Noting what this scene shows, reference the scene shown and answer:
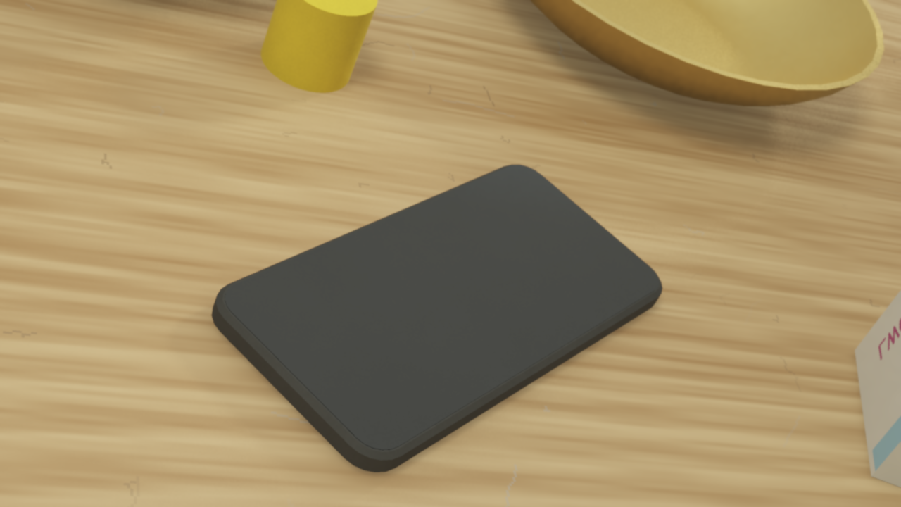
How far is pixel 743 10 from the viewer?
620 millimetres

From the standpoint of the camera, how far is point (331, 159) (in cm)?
44.6

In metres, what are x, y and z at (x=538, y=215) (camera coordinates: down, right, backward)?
(-0.012, 0.028, -0.449)

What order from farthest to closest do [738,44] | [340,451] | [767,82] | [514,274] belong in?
[738,44], [767,82], [514,274], [340,451]

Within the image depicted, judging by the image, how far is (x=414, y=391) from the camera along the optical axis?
370mm

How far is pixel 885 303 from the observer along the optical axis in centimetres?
49.7

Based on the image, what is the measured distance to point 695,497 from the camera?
389 millimetres

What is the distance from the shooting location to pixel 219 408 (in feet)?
1.158

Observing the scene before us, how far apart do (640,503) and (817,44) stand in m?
0.287

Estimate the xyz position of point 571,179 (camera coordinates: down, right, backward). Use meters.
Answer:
(-0.026, 0.043, -0.486)

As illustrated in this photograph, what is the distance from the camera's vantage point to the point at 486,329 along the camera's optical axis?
15.69 inches

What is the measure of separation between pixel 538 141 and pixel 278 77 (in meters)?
0.096

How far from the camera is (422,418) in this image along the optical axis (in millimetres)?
363

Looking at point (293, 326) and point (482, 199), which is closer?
point (293, 326)

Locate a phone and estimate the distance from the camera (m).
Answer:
(434,313), 0.396 m

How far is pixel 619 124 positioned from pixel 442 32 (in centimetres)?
7.7

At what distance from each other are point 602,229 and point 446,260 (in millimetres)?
66

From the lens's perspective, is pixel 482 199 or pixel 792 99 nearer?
pixel 482 199
